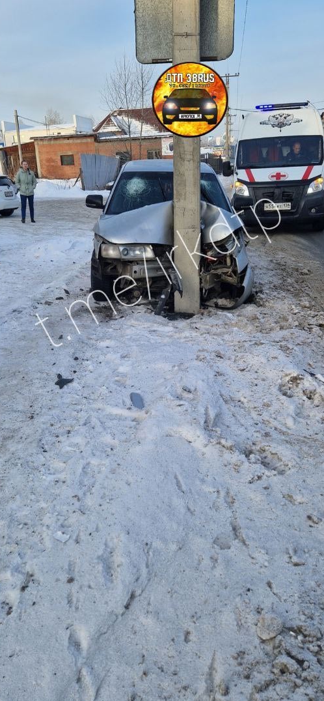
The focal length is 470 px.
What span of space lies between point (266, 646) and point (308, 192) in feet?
32.0

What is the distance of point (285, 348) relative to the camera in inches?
171

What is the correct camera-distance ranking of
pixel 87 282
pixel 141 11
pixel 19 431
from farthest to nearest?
pixel 87 282 > pixel 141 11 > pixel 19 431

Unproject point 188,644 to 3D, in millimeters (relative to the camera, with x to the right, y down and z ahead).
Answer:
(101, 1128, 1825)

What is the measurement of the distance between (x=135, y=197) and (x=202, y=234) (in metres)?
1.51

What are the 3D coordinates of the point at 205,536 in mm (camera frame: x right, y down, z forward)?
(215, 907, 2313)

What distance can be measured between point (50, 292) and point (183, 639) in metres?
5.28

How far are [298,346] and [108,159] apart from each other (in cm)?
2998

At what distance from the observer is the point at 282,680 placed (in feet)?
5.58

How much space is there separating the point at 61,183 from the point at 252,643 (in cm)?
3894

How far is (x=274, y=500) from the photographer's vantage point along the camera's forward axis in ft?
8.29

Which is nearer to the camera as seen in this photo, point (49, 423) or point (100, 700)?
point (100, 700)

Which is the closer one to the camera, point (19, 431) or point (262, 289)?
point (19, 431)

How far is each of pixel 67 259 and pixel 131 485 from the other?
6.53 m

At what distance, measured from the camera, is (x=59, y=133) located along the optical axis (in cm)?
6804

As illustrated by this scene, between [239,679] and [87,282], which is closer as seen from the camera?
[239,679]

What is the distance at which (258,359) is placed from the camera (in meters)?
4.12

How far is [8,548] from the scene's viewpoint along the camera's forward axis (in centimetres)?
227

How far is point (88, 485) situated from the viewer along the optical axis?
2663 mm

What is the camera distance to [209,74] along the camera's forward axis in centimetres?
461

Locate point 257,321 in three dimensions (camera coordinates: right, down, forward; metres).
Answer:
(1.04, -0.32, 5.15)

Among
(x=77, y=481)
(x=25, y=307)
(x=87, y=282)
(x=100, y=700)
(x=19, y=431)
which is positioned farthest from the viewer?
(x=87, y=282)

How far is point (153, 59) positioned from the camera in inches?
190
